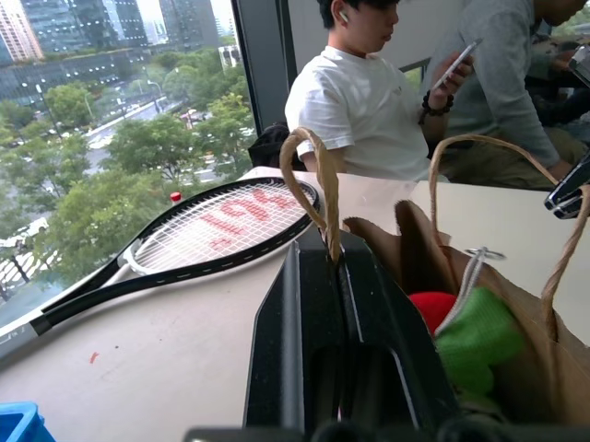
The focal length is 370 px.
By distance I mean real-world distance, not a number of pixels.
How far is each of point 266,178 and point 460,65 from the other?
1.767ft

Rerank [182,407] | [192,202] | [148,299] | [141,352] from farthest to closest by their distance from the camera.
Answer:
[192,202] > [148,299] > [141,352] > [182,407]

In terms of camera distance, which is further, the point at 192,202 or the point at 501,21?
the point at 501,21

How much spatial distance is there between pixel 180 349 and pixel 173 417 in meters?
0.080

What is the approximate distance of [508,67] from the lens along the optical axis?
1008mm

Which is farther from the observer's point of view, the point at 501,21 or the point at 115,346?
the point at 501,21

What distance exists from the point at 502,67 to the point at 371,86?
0.420 metres

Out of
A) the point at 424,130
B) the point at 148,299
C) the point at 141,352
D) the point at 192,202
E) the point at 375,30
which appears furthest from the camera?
the point at 424,130

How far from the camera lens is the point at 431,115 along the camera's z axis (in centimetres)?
101.8

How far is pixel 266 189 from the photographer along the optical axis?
68.5cm

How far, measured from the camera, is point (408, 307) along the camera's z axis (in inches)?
2.66

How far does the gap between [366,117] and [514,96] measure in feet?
1.650

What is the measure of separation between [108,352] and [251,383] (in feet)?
1.339

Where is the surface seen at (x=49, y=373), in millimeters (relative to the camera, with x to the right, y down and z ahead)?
(-262, 161, 382)

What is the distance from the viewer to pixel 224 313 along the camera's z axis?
42.6 centimetres

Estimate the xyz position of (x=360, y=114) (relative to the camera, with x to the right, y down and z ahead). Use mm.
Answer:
(163, -268, 885)

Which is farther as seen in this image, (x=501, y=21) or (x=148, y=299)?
(x=501, y=21)

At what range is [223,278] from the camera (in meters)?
0.483

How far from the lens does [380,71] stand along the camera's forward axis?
954mm

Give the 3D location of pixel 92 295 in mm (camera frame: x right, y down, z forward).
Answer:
(-254, 90, 452)

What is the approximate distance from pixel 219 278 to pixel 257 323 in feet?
1.414

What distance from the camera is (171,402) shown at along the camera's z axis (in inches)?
13.01

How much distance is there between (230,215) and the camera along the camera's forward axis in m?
0.608
